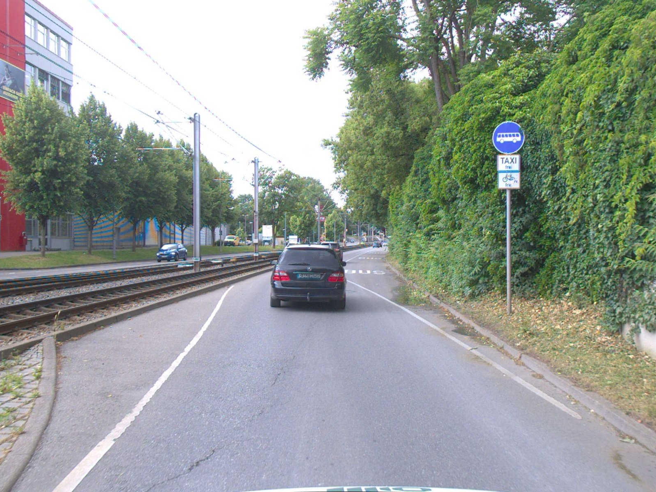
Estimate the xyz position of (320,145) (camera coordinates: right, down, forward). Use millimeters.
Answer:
(-376, -5054, 35030)

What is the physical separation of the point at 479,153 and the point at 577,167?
11.6 feet

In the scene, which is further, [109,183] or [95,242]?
[95,242]

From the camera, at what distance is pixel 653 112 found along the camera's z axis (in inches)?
293

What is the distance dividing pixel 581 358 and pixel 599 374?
95 cm

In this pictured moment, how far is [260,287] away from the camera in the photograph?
21914 millimetres

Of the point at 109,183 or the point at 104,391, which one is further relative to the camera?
the point at 109,183

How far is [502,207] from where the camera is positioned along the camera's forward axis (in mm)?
13723

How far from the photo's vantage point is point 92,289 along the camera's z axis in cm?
2049

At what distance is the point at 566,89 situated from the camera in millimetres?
10182

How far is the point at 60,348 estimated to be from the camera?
361 inches

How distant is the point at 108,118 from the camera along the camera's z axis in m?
57.9

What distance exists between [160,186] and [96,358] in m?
61.5

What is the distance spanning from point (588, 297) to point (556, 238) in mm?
1976

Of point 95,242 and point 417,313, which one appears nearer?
point 417,313

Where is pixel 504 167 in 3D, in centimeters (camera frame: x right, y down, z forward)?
(340, -145, 1265)

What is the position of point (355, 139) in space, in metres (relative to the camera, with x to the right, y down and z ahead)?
(1.40, -5.22, 33.91)

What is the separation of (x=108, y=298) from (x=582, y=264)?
39.3 feet

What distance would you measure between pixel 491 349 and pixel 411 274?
17.6m

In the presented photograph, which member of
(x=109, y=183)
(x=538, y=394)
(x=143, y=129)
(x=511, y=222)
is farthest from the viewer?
(x=143, y=129)

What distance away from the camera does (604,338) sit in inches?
357

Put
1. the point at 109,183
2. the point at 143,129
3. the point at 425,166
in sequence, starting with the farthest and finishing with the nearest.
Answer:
1. the point at 143,129
2. the point at 109,183
3. the point at 425,166

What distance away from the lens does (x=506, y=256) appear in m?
15.1
